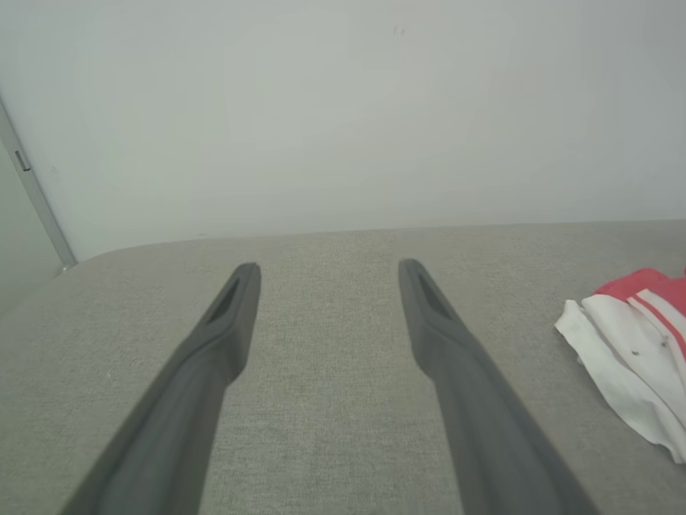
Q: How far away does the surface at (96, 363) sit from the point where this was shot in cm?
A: About 28.9 centimeters.
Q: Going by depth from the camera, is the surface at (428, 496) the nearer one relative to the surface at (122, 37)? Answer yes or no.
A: Yes.
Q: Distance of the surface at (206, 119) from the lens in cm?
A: About 58.4 centimeters.
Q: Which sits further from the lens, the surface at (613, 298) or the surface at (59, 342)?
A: The surface at (59, 342).
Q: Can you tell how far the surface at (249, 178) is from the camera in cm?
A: About 63.2 centimeters.
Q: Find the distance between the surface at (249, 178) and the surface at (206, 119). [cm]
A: About 11.8 centimeters.
